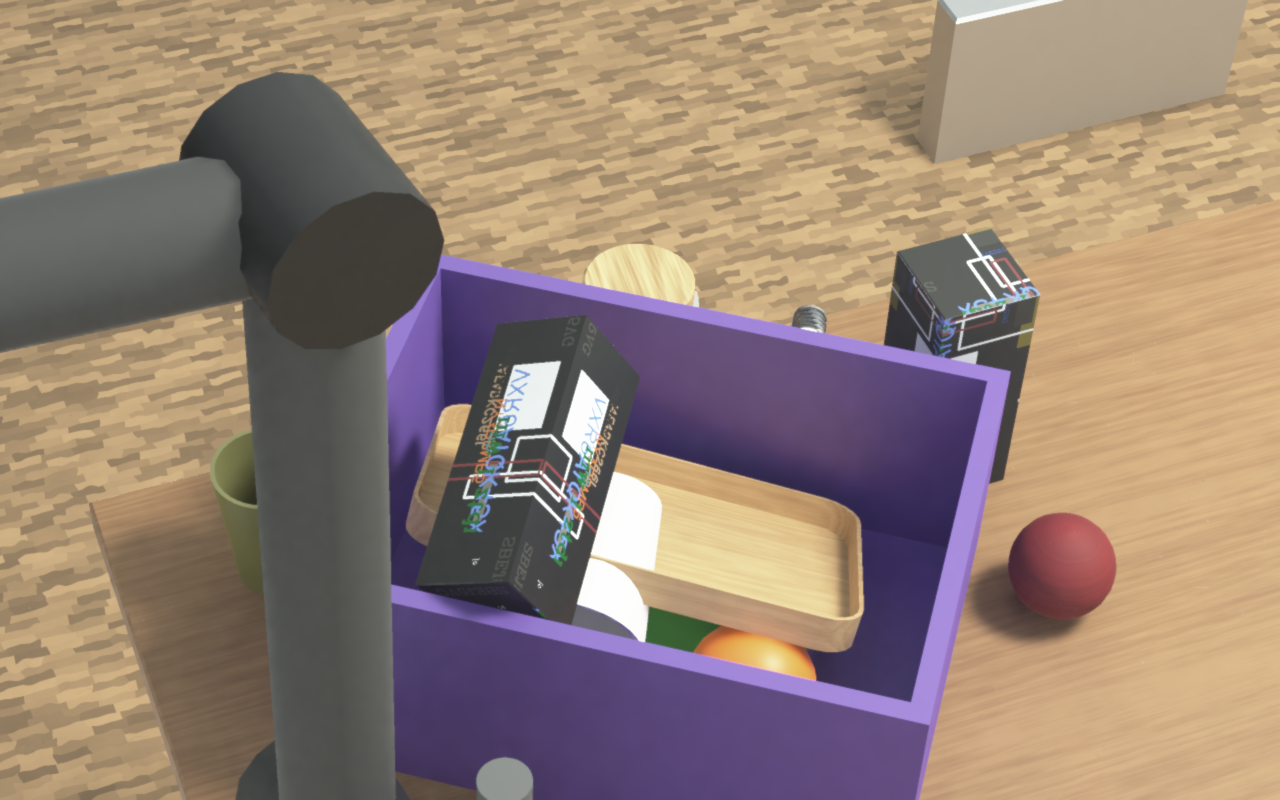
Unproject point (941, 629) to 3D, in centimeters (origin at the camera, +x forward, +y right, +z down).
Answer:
(152.7, 17.9, 13.6)

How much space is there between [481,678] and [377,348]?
0.40 metres

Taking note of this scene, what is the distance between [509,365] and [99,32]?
69.03 inches

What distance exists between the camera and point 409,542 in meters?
1.78

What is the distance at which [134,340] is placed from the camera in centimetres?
281.6

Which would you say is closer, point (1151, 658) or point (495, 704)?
point (495, 704)

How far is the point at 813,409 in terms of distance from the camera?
5.689 feet

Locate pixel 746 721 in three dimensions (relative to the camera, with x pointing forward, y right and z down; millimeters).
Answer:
(1518, 63, 190)

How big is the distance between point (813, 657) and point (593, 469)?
0.24 meters

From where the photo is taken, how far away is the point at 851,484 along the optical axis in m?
1.77

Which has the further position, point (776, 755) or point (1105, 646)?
point (1105, 646)

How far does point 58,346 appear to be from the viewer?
110.45 inches

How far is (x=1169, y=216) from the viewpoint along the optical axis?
118.84 inches

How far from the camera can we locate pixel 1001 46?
2970mm

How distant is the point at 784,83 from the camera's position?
3169 millimetres

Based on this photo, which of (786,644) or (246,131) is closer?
(246,131)

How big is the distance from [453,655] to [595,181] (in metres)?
1.54
